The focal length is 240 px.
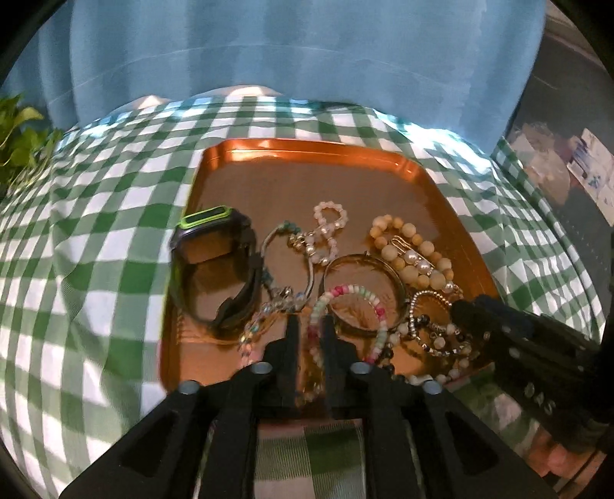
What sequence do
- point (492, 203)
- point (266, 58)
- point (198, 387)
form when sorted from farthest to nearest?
point (266, 58)
point (492, 203)
point (198, 387)

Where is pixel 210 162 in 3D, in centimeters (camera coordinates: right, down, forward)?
(-9.9, -9.8, 21.0)

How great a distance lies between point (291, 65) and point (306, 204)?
254 mm

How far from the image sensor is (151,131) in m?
0.255

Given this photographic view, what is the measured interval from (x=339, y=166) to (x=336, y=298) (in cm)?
16.2

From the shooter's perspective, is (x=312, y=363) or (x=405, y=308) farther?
(x=405, y=308)

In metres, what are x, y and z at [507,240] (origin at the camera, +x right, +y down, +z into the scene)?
(0.264, -0.024, 0.226)

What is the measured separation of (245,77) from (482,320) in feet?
1.554

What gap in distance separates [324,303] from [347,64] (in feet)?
1.130

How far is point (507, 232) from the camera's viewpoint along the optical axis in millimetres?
238

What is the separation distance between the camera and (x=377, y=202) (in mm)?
221

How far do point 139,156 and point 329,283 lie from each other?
266 millimetres

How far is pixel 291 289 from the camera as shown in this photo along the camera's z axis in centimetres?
14.5

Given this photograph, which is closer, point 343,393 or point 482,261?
point 343,393

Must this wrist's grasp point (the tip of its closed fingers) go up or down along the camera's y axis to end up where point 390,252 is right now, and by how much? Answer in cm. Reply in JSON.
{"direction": "up", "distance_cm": 4.0}

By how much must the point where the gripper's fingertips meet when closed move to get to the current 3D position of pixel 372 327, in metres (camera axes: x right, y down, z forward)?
(0.042, 0.009, 0.013)

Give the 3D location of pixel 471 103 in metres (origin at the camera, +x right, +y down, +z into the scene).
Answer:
(0.313, -0.298, 0.293)

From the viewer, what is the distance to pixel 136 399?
0.090m

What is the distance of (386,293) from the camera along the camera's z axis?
0.525 feet

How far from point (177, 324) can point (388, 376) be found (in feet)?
0.384

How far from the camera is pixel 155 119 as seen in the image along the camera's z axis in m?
0.279

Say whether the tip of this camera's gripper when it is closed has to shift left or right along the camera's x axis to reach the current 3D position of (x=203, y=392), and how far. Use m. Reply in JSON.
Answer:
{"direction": "left", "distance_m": 0.036}

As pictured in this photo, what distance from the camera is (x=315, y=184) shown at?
0.723 ft

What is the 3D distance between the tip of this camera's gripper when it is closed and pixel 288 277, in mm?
35

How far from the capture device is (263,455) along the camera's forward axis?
8.9 centimetres

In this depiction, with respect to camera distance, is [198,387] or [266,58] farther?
[266,58]

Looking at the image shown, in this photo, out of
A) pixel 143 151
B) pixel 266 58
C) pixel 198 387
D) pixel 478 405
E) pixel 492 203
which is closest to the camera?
pixel 198 387
